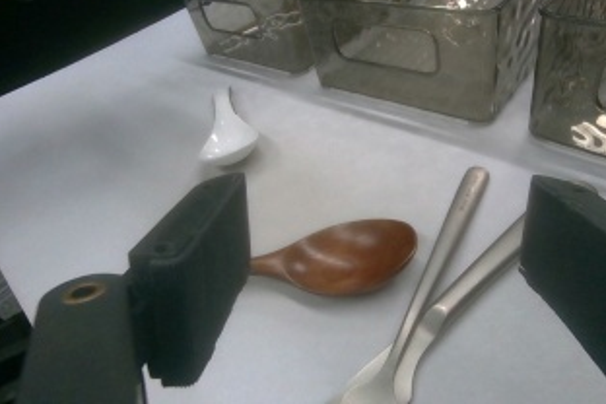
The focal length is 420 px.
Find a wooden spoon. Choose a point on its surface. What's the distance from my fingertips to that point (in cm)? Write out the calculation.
Where the fingertips would meet: at (380, 196), depth ≈ 11.2 cm
Wooden spoon: at (340, 263), depth ≈ 19.5 cm
Ahead = object depth - fingertip depth = 19.5 - 11.2 = 8.3 cm
Right of the fingertips ≈ -1.2 cm
Down from the fingertips ≈ 3.6 cm
Straight-line distance = sqrt(ahead^2 + right^2 + down^2) = sqrt(8.3^2 + (-1.2)^2 + 3.6^2) = 9.1 cm
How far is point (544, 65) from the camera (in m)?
0.22
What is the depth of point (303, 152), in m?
0.29
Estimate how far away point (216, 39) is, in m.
0.42
